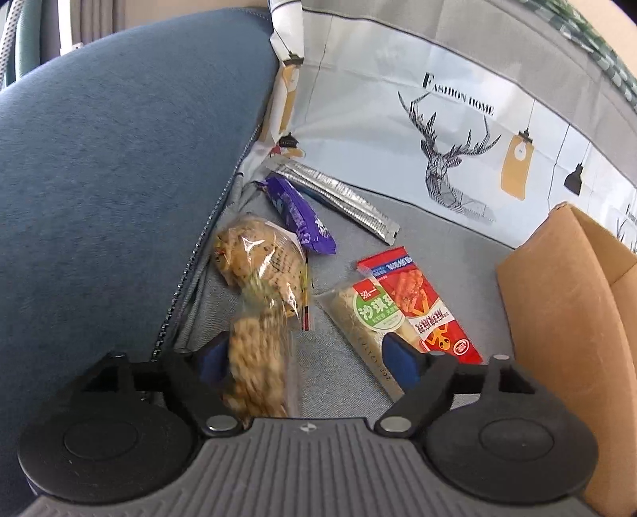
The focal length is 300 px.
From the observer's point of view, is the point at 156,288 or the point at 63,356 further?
the point at 156,288

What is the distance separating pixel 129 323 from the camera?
0.114 metres

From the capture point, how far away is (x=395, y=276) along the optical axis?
0.268 m

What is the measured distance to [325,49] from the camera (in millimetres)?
350

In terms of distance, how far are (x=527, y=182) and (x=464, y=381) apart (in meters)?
0.517

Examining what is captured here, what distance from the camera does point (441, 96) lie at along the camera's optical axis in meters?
0.371

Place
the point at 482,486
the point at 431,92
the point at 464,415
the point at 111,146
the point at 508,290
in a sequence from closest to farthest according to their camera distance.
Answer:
1. the point at 482,486
2. the point at 464,415
3. the point at 111,146
4. the point at 508,290
5. the point at 431,92

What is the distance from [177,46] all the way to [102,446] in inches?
9.29

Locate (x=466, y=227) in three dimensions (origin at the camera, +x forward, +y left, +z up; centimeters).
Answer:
(35.7, -20.9, 5.1)

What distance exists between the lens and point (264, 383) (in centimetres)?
11.6

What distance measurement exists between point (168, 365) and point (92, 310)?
37 millimetres

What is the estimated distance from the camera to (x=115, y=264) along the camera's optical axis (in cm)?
9.9

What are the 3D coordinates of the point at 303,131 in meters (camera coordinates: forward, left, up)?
(0.400, 0.010, 0.194)

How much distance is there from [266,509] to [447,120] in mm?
488

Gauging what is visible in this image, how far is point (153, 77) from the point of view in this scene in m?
0.128

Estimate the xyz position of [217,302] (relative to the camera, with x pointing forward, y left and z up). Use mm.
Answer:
(220, 72, -28)

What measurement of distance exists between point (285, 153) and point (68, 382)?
1.182 ft

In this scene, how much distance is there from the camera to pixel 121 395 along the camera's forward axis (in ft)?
0.209

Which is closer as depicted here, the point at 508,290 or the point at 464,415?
the point at 464,415

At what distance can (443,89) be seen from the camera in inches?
14.49

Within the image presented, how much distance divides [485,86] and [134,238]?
51.7 cm

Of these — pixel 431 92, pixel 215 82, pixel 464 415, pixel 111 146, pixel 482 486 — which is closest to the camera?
pixel 482 486
